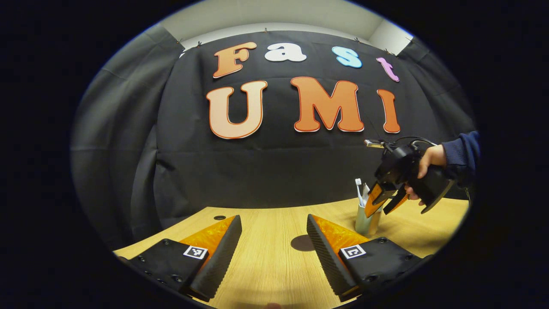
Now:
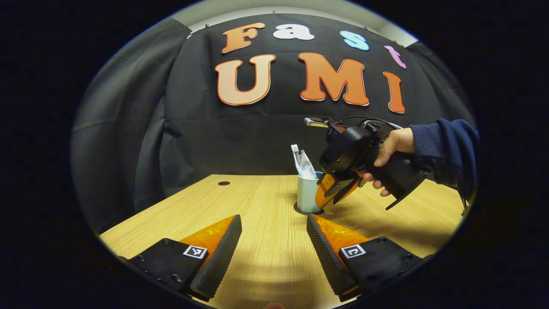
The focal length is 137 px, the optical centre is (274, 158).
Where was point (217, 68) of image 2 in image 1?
[208, 95]
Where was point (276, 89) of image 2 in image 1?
[269, 121]
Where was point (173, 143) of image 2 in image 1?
[166, 176]
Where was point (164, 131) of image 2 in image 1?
[156, 163]
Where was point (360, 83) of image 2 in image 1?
[354, 107]
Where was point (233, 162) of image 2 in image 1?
[228, 197]
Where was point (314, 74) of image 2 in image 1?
[307, 101]
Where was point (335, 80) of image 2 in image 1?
[329, 107]
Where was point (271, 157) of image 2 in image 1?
[266, 192]
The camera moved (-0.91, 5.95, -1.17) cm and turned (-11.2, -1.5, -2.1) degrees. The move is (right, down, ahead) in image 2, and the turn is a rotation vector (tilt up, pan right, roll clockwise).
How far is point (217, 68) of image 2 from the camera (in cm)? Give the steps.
Match in image 1: (208, 95)
Lens distortion: too large to triangulate
Estimated depth ~ 54.3 cm
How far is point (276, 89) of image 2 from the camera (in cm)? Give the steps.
Match in image 1: (269, 121)
Lens distortion: too large to triangulate
Estimated depth ~ 58.2 cm
